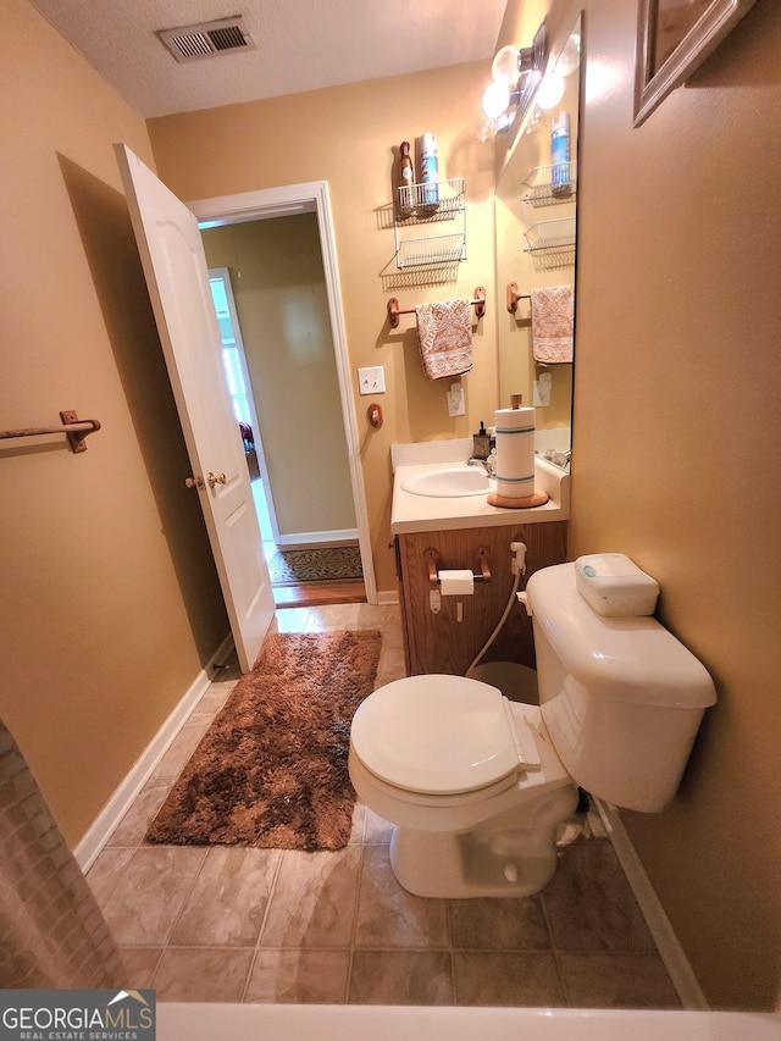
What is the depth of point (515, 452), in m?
1.215
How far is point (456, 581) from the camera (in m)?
1.177
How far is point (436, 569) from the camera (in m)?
1.269
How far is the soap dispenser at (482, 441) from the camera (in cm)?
181.4
